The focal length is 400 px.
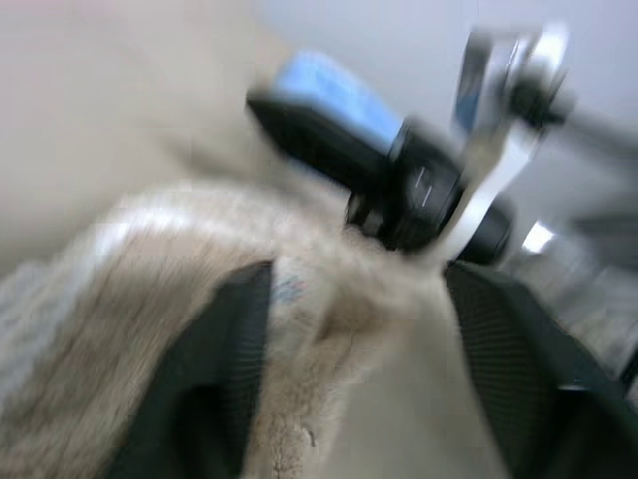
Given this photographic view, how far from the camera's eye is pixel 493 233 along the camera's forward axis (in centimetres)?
18.5

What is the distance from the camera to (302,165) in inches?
7.10

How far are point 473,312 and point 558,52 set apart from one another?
119 mm

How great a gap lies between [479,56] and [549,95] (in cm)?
3.2

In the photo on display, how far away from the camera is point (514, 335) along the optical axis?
0.236 ft

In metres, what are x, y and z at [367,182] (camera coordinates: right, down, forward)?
(0.022, -0.026, 0.176)

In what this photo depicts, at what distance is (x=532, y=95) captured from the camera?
0.488 ft

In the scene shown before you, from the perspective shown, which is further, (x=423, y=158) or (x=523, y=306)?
(x=423, y=158)

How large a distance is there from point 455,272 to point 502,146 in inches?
3.17

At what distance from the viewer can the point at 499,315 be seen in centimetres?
7.8

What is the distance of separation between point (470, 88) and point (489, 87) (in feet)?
0.05

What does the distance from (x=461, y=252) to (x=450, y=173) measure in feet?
0.12

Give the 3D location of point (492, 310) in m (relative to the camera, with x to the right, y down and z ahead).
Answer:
(0.036, 0.014, 0.081)

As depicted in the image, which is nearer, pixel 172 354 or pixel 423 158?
pixel 172 354

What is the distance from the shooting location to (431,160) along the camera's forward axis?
171 mm

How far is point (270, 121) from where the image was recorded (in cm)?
17.7

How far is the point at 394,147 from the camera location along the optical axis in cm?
18.2

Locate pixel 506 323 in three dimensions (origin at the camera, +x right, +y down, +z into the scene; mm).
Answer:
(36, 16, 75)

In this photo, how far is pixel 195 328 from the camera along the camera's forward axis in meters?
0.07

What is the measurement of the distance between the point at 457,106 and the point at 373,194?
6.2 cm

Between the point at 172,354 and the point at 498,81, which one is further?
the point at 498,81
